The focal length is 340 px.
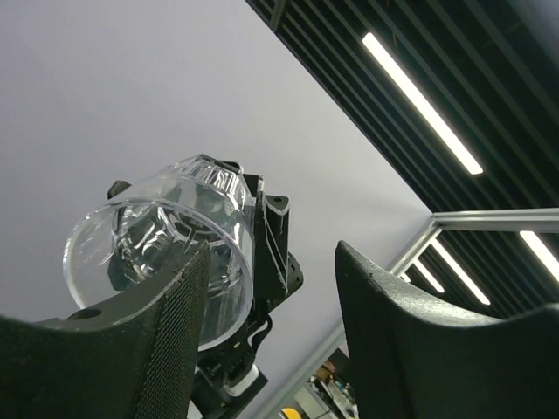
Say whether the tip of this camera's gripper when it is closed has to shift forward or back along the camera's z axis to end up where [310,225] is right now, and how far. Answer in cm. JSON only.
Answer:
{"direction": "forward", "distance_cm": 64.7}

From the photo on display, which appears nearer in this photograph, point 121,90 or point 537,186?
point 121,90

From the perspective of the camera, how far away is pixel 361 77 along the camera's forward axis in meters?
2.61

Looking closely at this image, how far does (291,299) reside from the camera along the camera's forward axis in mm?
780

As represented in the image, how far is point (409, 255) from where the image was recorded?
2.688 ft

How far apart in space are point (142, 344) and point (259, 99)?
2.507 feet

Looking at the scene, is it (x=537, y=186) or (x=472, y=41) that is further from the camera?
(x=537, y=186)

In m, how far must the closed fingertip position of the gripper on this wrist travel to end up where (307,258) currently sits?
0.65

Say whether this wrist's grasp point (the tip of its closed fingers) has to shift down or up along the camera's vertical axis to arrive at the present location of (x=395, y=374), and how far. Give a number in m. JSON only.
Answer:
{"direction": "down", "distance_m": 0.020}

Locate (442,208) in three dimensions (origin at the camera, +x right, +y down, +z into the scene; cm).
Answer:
(135.5, -2.7, 285.2)

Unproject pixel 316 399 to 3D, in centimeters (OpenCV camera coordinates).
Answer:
(9.3, 48.0, 86.8)

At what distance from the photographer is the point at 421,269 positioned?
11.916ft

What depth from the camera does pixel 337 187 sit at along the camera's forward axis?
2.674ft

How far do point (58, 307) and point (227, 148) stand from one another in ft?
1.55

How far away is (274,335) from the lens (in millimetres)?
768

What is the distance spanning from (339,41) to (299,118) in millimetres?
2052

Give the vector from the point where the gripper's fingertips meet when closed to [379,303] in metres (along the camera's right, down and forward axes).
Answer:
(0.030, 0.006, -0.058)

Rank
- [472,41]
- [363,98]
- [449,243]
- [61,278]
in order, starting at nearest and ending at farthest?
[61,278] < [472,41] < [363,98] < [449,243]

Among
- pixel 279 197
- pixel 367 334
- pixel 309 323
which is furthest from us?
pixel 309 323

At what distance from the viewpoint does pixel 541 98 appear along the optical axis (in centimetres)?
168.9

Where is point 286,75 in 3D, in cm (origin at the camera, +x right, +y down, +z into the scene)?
(1.3, -31.8, 79.9)

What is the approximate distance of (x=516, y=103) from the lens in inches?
72.15

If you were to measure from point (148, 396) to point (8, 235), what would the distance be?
773mm

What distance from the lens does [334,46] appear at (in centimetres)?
257.0

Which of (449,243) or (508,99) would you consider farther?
(449,243)

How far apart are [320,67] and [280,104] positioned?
230.3 centimetres

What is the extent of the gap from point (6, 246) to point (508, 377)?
84.0cm
